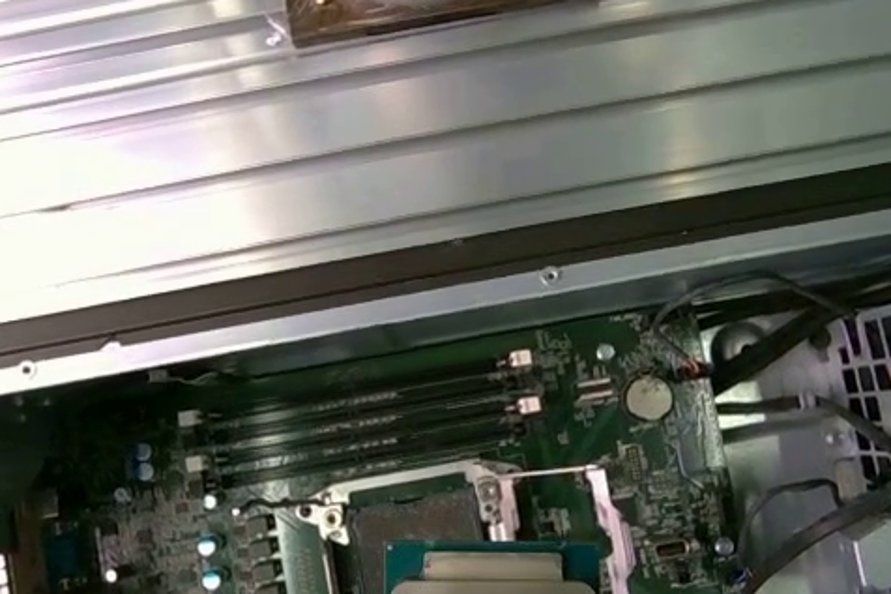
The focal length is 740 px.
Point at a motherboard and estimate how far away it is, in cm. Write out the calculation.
Location: (248, 499)
Edges: (45, 528), (728, 513)
Span in pixels = √((728 − 45)² + (528 − 513)²) = 683 px
Physical span ≈ 30.5 cm
Depth = focal length × physical span / span in pixels = 740 × 30.5 / 683 = 33.0 cm
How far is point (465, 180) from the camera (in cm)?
37.1
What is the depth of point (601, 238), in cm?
19.2
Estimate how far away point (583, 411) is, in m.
0.34
